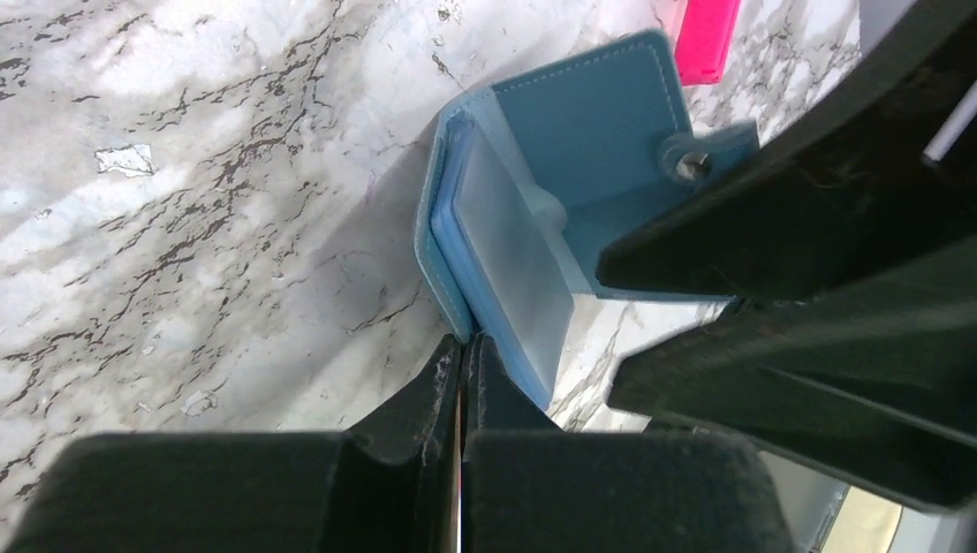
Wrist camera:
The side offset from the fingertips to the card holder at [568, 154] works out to 1.3 inches to the right.
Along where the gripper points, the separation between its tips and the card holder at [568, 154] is 2.5 inches.
